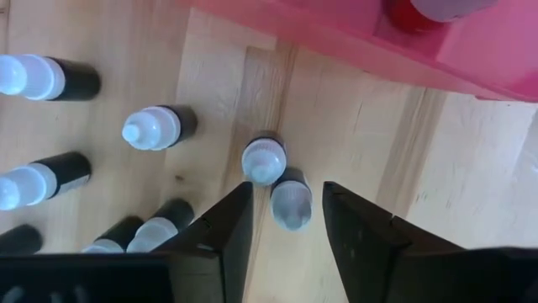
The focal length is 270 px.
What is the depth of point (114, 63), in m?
0.137
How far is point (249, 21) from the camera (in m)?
0.128
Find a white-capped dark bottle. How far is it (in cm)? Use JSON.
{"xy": [42, 78], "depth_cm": 10.5}
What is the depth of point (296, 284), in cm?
15.3
